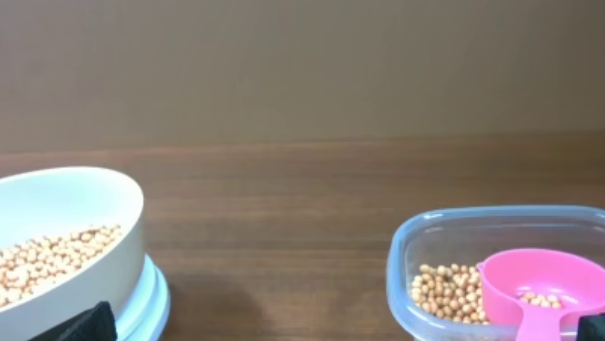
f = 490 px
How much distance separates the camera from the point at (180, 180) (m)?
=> 0.580 metres
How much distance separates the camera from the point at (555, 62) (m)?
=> 0.545 metres
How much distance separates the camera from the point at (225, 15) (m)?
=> 0.579 metres
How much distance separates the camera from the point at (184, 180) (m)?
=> 0.578 metres
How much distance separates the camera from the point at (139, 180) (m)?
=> 0.592 metres
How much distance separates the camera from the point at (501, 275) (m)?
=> 0.296 metres
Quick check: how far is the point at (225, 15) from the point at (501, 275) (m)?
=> 0.432 metres
